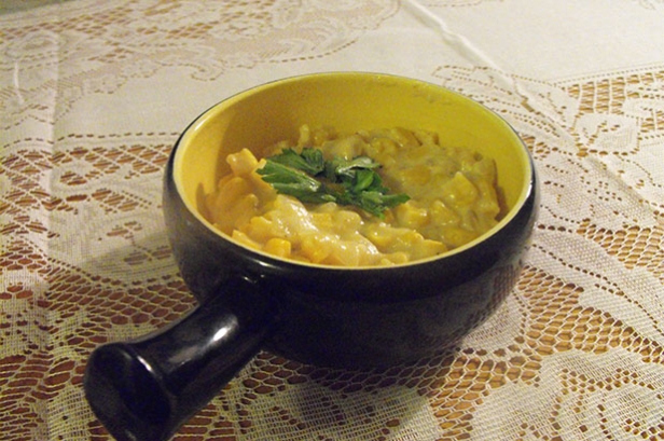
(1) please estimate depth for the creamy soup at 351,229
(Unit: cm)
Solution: 36.3 centimetres
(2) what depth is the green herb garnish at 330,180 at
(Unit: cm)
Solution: 39.0 centimetres
